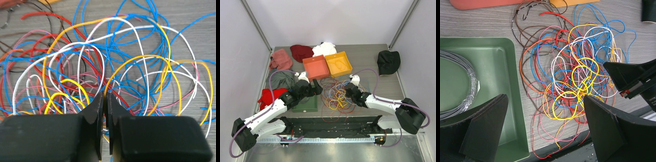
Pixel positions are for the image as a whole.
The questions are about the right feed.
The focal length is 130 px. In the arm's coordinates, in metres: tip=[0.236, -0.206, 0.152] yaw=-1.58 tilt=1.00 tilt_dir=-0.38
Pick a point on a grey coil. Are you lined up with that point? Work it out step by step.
Grey coil: pixel (472, 82)
Going straight down, the gripper lands at: (520, 93)
Offset right in the image ≈ -0.072 m
Offset up in the image ≈ 0.017 m
Image right, in the arm's axes = (cos(yaw), sin(yaw)) = (cos(-1.58), sin(-1.58)) = (-0.009, -1.000)
Image up, in the arm's axes = (-sin(yaw), cos(yaw)) = (1.000, -0.009)
Move = offset right × image right + offset up × image up = -0.072 × (-0.009, -1.000) + 0.017 × (1.000, -0.009) = (0.018, 0.072) m
New position = tip + move = (0.236, -0.206) + (0.018, 0.072) = (0.254, -0.134) m
Length of the move = √(0.018² + 0.072²) = 0.074 m
Lined up (within 0.02 m)? 0.074 ≥ 0.02, so no
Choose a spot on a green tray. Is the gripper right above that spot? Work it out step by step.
Green tray: pixel (512, 74)
Going straight down, the gripper lands at: (520, 93)
Offset right in the image ≈ -0.009 m
Offset up in the image ≈ 0.033 m
Image right, in the arm's axes = (cos(yaw), sin(yaw)) = (cos(-1.58), sin(-1.58)) = (-0.009, -1.000)
Image up, in the arm's axes = (-sin(yaw), cos(yaw)) = (1.000, -0.009)
Move = offset right × image right + offset up × image up = -0.009 × (-0.009, -1.000) + 0.033 × (1.000, -0.009) = (0.033, 0.009) m
New position = tip + move = (0.236, -0.206) + (0.033, 0.009) = (0.269, -0.197) m
Length of the move = √(0.033² + 0.009²) = 0.034 m
Lined up (within 0.02 m)? 0.034 ≥ 0.02, so no
